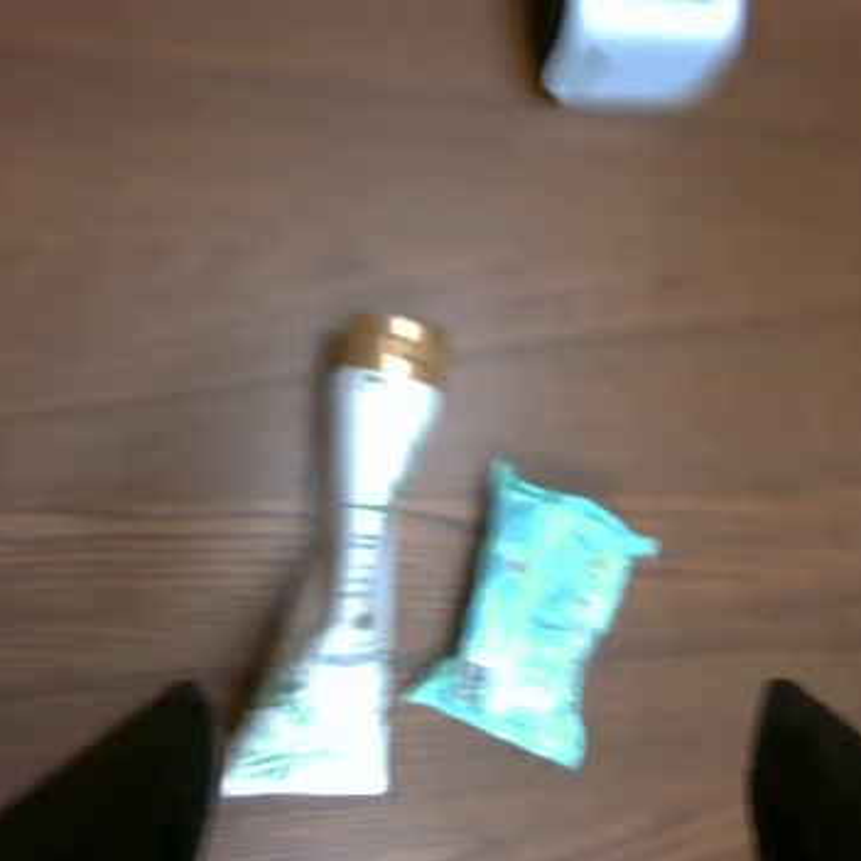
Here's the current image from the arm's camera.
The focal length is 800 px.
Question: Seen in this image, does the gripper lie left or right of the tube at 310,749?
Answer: Right.

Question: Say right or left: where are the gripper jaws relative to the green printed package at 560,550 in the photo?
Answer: Left.

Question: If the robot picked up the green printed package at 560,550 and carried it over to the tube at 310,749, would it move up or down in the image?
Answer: Down.

